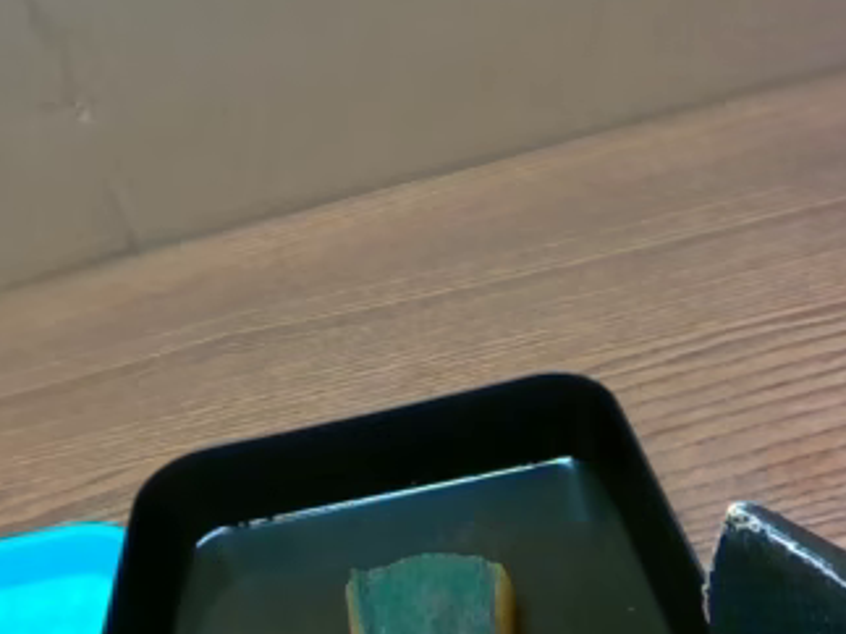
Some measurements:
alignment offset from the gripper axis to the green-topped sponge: 2 centimetres right and 5 centimetres down
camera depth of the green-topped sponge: 15 centimetres
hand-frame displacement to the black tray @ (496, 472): 8 centimetres right, 16 centimetres down and 20 centimetres forward
